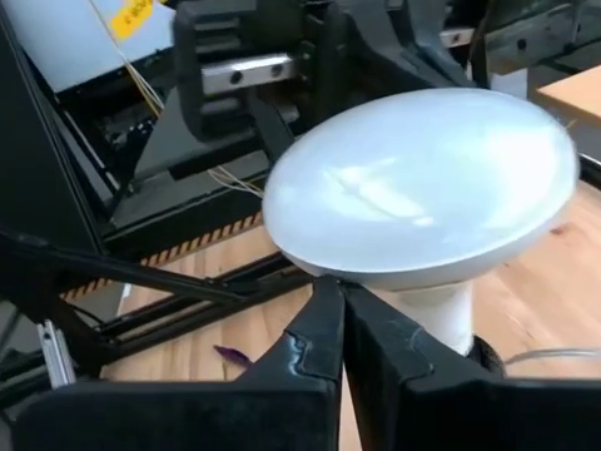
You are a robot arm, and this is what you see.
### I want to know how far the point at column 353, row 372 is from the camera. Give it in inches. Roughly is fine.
I'd estimate 3 inches.

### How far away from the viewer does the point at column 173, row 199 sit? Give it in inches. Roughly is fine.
I'd say 103 inches.

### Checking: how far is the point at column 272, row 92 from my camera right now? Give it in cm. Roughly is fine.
Its depth is about 19 centimeters.

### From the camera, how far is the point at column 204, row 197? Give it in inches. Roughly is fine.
The point at column 204, row 197 sits about 95 inches away.

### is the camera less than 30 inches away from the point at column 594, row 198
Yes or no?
Yes

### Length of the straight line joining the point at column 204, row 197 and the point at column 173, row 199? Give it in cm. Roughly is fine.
About 33 centimeters apart.

